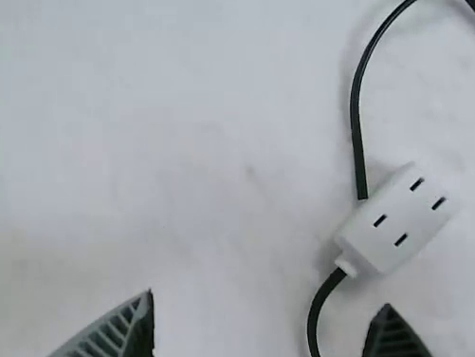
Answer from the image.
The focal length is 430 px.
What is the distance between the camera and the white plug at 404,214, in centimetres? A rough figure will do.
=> 20 centimetres
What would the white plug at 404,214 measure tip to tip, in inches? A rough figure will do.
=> 2 inches
